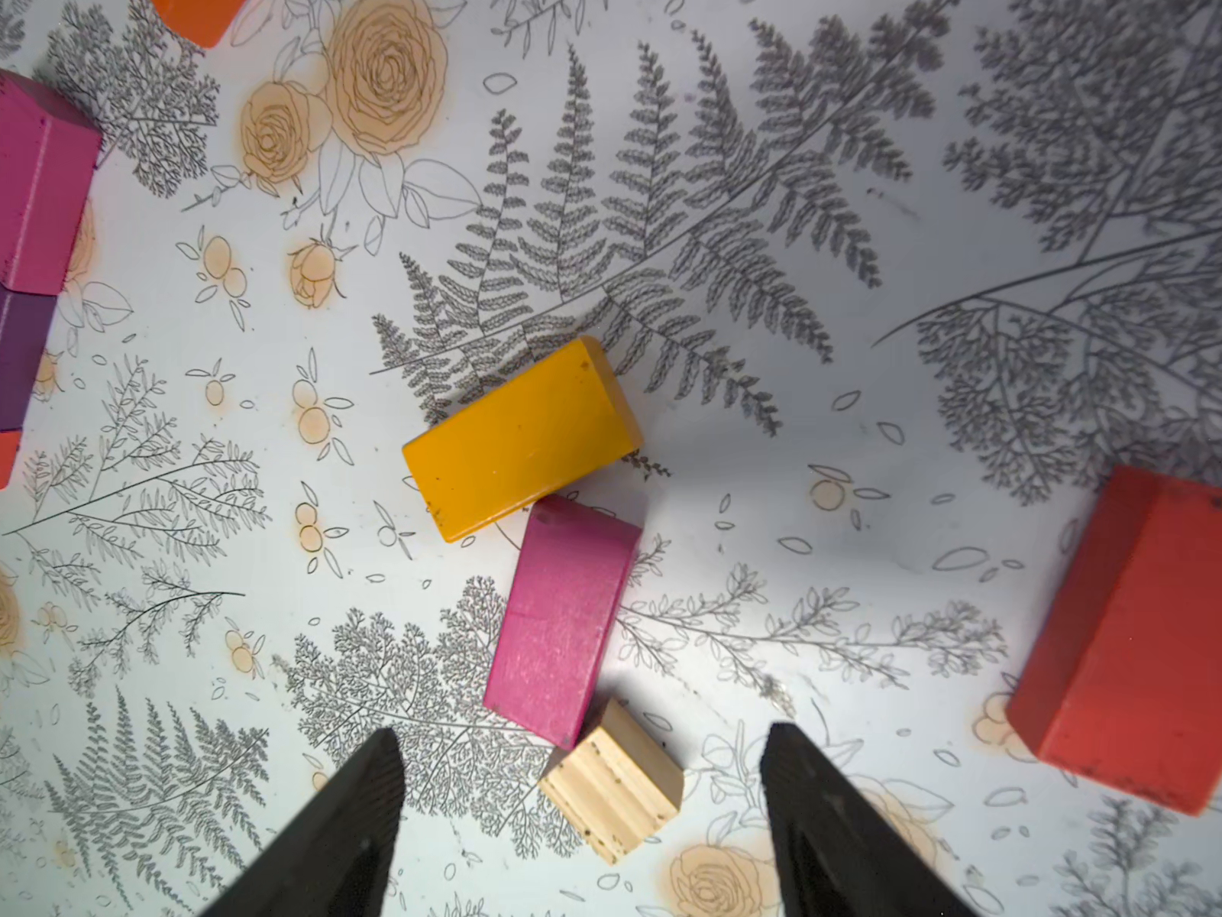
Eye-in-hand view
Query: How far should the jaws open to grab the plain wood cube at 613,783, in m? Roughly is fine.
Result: 0.03 metres
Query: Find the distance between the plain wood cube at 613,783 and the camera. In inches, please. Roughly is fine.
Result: 6 inches
